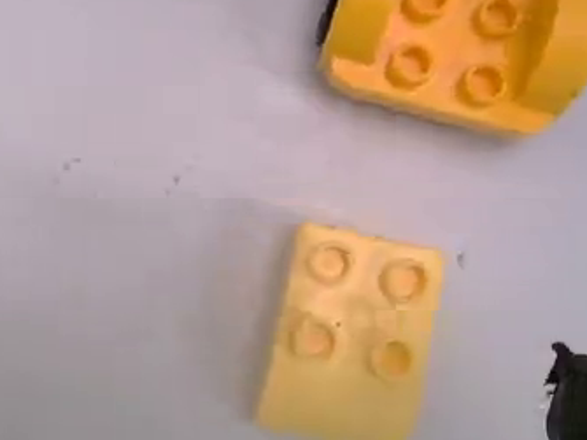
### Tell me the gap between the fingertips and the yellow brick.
The gap is 5.7 cm.

